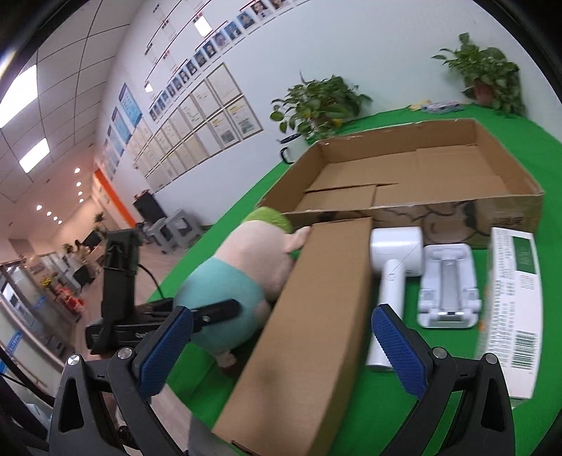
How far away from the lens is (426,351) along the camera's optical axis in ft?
0.214

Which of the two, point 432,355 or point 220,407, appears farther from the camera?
point 220,407

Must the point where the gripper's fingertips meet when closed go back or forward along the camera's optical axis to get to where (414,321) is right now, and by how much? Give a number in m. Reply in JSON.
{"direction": "forward", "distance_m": 0.071}

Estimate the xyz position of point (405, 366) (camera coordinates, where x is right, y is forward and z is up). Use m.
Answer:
(0.053, 0.071, -0.053)

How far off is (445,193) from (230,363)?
0.449m

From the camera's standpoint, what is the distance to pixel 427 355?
0.205 feet

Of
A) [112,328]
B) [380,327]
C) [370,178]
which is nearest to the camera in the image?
[380,327]

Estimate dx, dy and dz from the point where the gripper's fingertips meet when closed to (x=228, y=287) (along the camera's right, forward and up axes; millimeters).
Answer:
(-60, 98, -11)

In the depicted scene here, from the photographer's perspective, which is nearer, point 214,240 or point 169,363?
point 169,363

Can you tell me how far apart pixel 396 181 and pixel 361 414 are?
43.2cm

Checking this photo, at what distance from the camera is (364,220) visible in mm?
290

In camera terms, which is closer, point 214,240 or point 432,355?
point 432,355

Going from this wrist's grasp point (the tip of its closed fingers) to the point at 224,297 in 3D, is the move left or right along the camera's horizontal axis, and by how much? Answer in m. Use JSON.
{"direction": "left", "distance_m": 0.062}

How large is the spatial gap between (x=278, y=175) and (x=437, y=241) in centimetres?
69.3

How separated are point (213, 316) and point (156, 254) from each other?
16.624ft

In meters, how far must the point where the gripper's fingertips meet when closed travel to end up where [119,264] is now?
0.185

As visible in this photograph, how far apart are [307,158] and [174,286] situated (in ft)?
1.659

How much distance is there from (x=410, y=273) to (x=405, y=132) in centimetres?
43.6

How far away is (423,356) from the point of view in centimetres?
6.3

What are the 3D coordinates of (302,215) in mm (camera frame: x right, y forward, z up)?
(34, 342, 45)

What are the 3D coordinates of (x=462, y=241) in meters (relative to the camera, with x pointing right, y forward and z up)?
(0.255, 0.227, 0.004)

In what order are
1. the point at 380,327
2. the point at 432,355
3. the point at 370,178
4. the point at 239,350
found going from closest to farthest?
the point at 432,355
the point at 380,327
the point at 239,350
the point at 370,178

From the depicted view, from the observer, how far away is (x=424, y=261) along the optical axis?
0.759ft

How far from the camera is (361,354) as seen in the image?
0.198m

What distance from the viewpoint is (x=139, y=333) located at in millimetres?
171

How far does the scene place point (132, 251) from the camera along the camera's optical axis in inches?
7.90

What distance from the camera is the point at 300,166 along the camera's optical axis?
0.532m
